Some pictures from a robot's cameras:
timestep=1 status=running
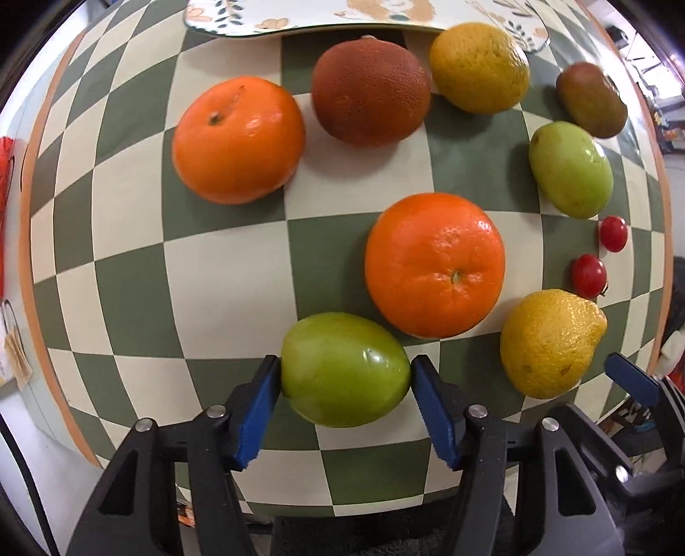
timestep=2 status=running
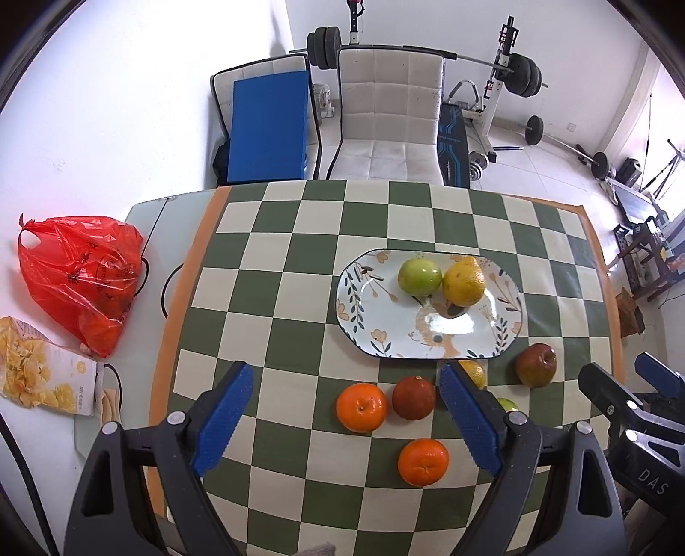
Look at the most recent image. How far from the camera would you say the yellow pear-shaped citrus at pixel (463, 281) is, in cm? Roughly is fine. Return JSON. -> {"estimate_cm": 31}
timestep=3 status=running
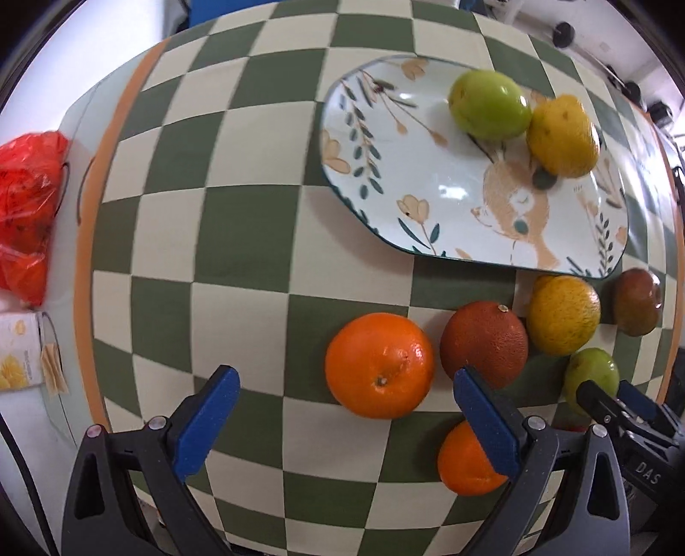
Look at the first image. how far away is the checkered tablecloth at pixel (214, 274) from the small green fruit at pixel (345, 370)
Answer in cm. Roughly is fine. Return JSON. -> {"estimate_cm": 8}
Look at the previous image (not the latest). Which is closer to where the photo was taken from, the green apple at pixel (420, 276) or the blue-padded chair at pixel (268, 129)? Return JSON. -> {"estimate": "green apple"}
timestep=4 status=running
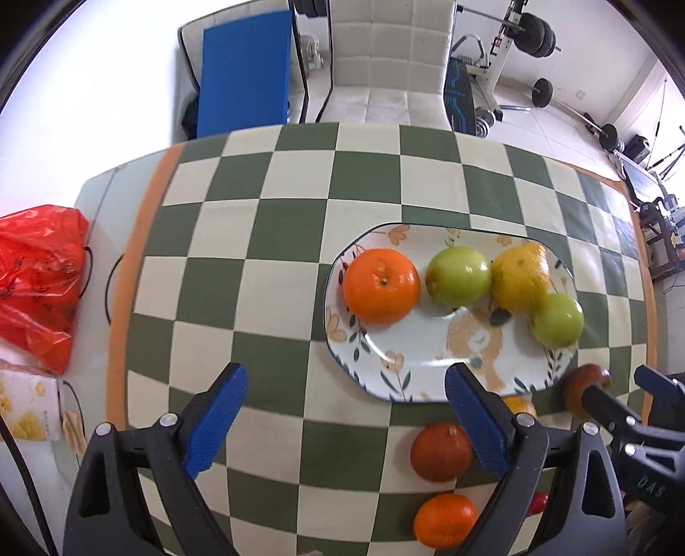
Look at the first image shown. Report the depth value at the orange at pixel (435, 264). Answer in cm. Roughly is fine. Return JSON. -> {"estimate_cm": 9}
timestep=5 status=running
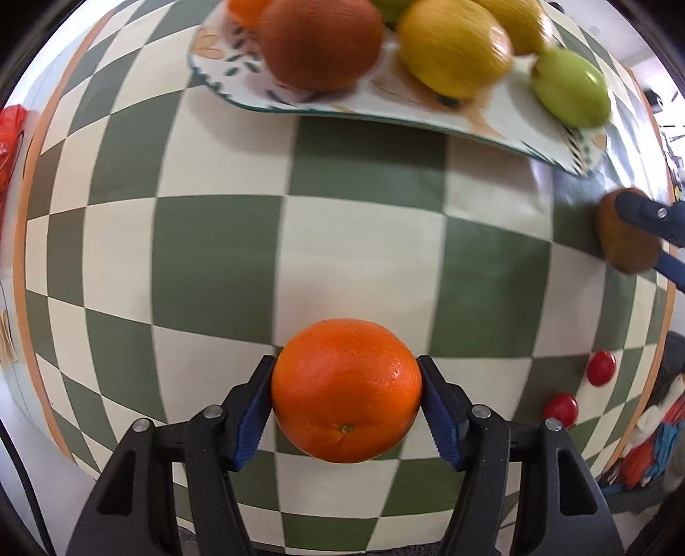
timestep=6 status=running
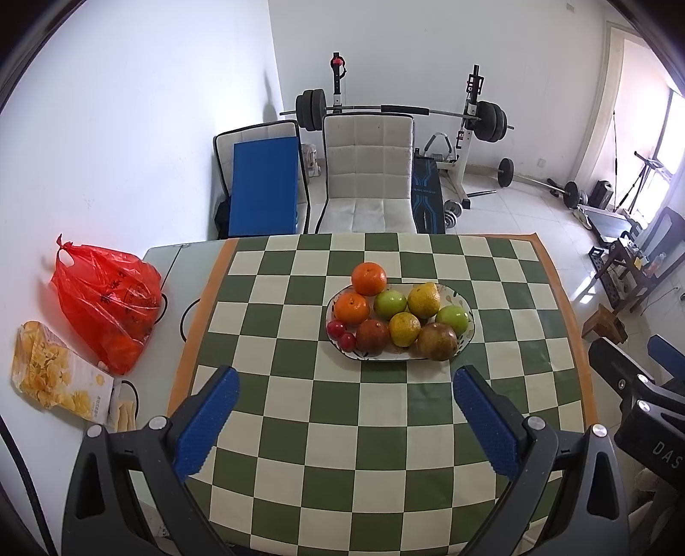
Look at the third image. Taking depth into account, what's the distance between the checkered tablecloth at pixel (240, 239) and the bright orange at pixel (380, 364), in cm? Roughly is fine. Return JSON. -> {"estimate_cm": 13}
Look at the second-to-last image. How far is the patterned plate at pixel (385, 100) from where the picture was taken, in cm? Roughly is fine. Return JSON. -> {"estimate_cm": 10}
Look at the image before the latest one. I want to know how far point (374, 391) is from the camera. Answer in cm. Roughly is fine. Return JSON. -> {"estimate_cm": 8}
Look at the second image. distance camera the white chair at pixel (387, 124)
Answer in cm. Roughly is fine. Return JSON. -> {"estimate_cm": 89}
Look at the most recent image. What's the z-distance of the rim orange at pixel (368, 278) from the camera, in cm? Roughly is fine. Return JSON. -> {"estimate_cm": 45}
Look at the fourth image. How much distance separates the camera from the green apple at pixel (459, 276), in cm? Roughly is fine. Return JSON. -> {"estimate_cm": 19}
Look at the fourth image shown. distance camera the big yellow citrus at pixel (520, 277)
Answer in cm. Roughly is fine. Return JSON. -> {"estimate_cm": 18}
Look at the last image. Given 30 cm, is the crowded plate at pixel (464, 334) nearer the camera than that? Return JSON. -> {"estimate": false}
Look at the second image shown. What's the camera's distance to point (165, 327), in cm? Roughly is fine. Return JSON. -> {"estimate_cm": 38}
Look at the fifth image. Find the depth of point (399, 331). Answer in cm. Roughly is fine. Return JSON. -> {"estimate_cm": 12}
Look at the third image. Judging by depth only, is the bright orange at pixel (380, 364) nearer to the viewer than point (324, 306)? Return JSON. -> {"estimate": true}
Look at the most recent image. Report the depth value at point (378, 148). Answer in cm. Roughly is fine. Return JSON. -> {"estimate_cm": 102}
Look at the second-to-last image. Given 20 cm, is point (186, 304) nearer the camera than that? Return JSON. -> {"estimate": true}
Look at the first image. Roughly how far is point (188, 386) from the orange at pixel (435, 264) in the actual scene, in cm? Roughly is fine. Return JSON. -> {"estimate_cm": 16}
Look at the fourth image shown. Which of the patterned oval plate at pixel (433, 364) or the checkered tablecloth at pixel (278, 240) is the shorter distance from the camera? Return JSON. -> {"estimate": "patterned oval plate"}
